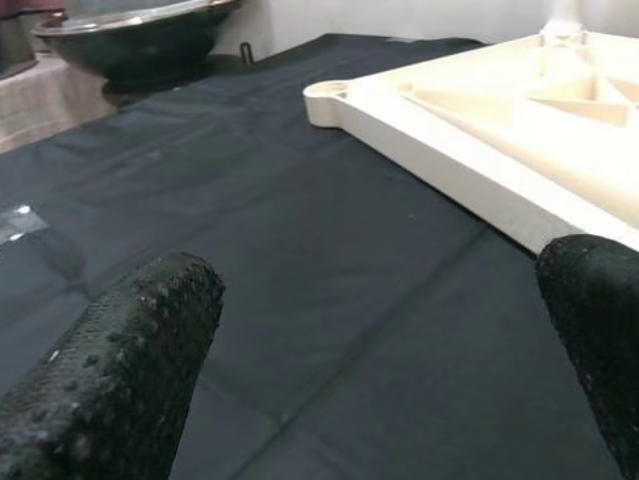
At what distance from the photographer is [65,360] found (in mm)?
65

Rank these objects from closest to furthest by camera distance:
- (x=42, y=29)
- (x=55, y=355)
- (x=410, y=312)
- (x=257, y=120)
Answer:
(x=55, y=355) < (x=410, y=312) < (x=257, y=120) < (x=42, y=29)

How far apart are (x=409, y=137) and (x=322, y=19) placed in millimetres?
634

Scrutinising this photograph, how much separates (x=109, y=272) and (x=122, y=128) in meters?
0.333

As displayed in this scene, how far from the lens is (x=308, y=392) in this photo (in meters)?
0.255

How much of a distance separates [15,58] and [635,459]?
4.133 feet

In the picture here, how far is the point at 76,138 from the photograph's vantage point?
0.638m

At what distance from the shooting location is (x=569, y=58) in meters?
0.583

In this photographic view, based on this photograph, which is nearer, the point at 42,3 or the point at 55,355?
the point at 55,355

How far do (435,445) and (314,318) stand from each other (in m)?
0.102

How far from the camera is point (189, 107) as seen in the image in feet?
2.250

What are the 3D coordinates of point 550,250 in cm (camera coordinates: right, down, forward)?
(4.2, 0.2, 9.6)

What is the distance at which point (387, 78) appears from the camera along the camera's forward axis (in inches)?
21.62

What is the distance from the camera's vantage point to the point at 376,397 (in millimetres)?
247

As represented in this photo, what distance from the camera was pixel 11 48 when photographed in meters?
1.075

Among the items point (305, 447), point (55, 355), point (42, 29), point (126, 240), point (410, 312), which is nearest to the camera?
point (55, 355)

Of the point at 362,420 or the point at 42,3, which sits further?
the point at 42,3

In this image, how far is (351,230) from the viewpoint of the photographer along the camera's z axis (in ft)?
1.223

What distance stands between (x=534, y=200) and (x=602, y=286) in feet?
0.793

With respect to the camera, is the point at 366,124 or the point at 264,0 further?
the point at 264,0

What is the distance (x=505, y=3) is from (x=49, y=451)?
0.846 metres

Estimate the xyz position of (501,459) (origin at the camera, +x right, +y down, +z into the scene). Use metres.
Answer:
(0.072, 0.087, 0.211)

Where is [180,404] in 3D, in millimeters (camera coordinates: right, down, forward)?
(-21, 25, 82)
